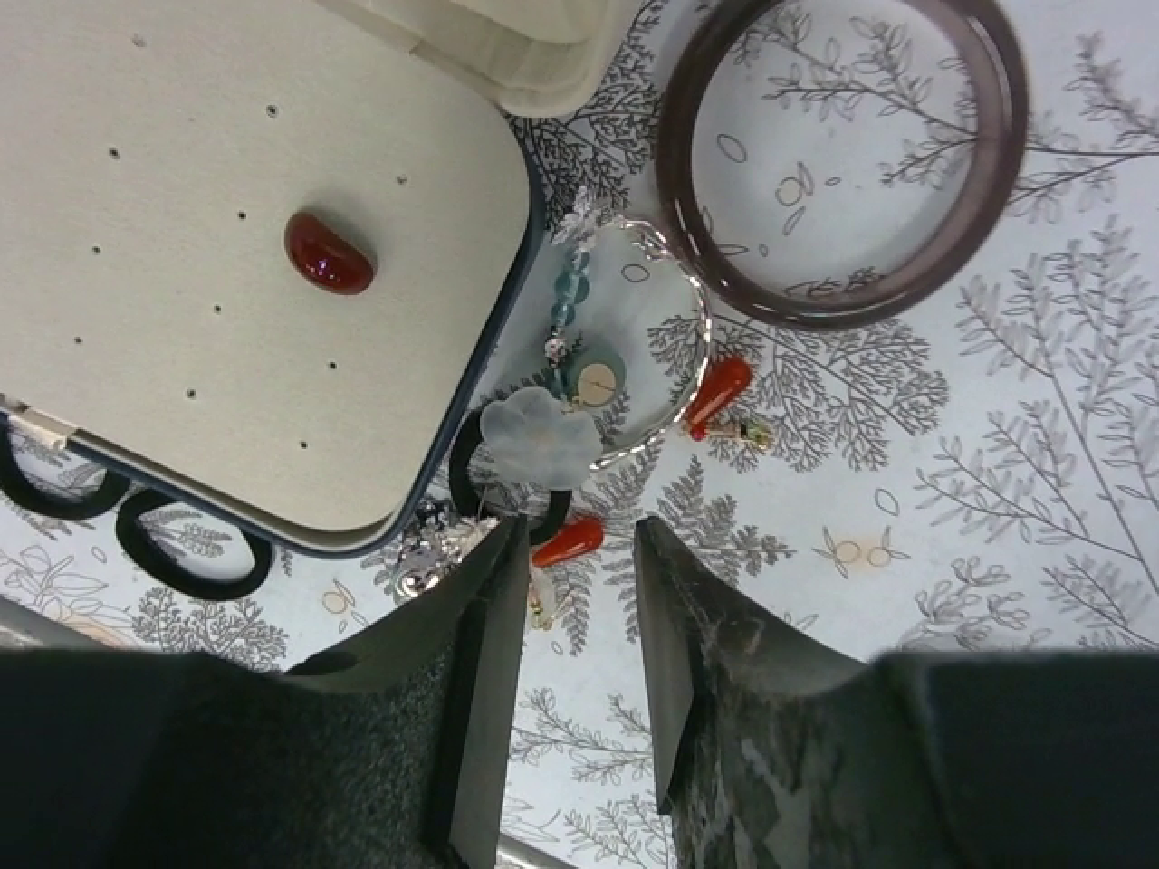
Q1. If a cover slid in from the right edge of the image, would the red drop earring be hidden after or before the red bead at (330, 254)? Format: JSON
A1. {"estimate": "before"}

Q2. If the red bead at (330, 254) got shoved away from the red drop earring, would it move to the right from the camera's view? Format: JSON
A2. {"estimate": "no"}

